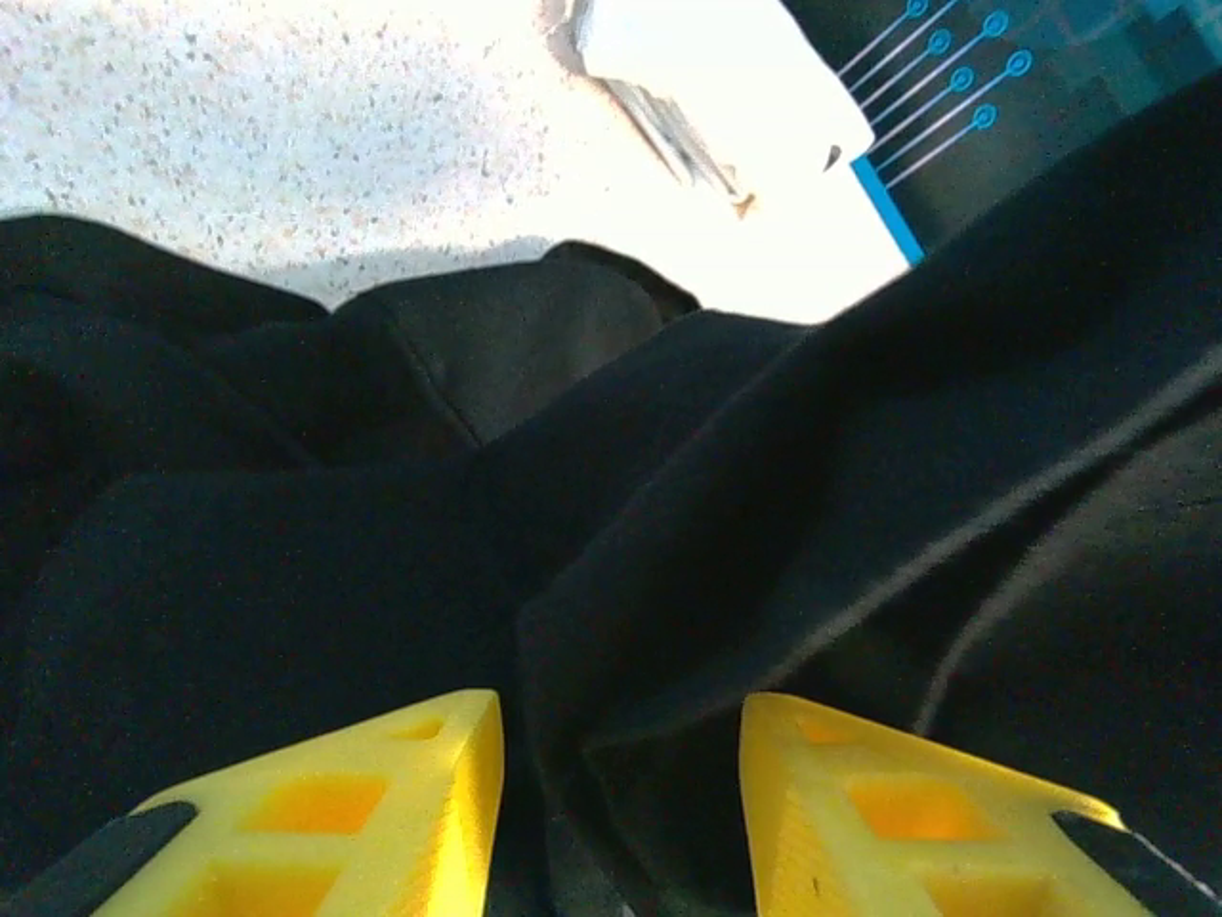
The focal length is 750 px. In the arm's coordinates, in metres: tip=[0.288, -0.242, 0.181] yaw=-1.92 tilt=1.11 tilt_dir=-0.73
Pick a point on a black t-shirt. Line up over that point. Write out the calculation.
Black t-shirt: pixel (631, 554)
Where the gripper would land: (620, 730)
Gap right in the image ≈ -0.009 m
Gap up in the image ≈ 0.018 m
Image right, in the arm's axes = (cos(yaw), sin(yaw)) = (cos(-1.92), sin(-1.92)) = (-0.342, -0.940)
Image up, in the arm's axes = (-sin(yaw), cos(yaw)) = (0.940, -0.342)
Move = gap right * image right + gap up * image up = -0.009 * (-0.342, -0.940) + 0.018 * (0.940, -0.342) = (0.020, 0.002) m
Goal = tip + move = (0.288, -0.242) + (0.020, 0.002) = (0.308, -0.240) m
Length of the move = sqrt(0.020^2 + 0.002^2) = 0.02010 m
Already lined up (within 0.02 m)? 0.02010 >= 0.02, so no
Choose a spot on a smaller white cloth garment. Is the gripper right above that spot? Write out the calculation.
Smaller white cloth garment: pixel (707, 77)
Where the gripper would land: (620, 730)
Gap right in the image ≈ 0.145 m
Gap up in the image ≈ 0.399 m
Image right, in the arm's axes = (cos(yaw), sin(yaw)) = (cos(-1.92), sin(-1.92)) = (-0.342, -0.940)
Image up, in the arm's axes = (-sin(yaw), cos(yaw)) = (0.940, -0.342)
Move = gap right * image right + gap up * image up = 0.145 * (-0.342, -0.940) + 0.399 * (0.940, -0.342) = (0.325, -0.273) m
Goal = tip + move = (0.288, -0.242) + (0.325, -0.273) = (0.613, -0.515) m
Length of the move = sqrt(0.325^2 + (-0.273)^2) = 0.424 m
Lined up (within 0.02 m)? 0.424 >= 0.02, so no
